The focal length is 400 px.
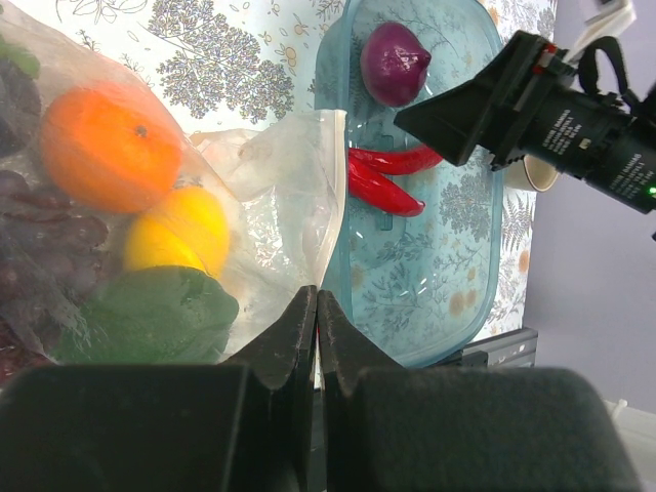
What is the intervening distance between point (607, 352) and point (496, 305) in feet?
0.717

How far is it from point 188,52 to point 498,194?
1.617 ft

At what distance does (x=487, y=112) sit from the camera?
0.965ft

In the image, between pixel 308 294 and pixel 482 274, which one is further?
pixel 482 274

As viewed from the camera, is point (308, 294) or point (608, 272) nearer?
point (308, 294)

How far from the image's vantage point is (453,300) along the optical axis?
0.573m

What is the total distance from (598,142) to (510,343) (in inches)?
20.23

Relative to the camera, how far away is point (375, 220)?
1.474ft

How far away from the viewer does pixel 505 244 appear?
2.160ft

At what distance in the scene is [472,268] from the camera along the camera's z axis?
1.955 feet

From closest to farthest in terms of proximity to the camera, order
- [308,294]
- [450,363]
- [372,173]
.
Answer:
[308,294] → [372,173] → [450,363]

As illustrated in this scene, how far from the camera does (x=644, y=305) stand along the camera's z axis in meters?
0.640

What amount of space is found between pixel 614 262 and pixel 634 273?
0.032 m

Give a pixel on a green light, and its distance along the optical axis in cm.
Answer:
[651,192], 27.1 cm

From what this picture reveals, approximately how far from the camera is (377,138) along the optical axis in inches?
17.24

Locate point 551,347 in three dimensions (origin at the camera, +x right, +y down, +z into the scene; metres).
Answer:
(0.436, 0.184, 0.748)

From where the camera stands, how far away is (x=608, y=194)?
0.294 meters

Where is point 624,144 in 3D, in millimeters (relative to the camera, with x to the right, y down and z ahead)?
(210, -73, 273)
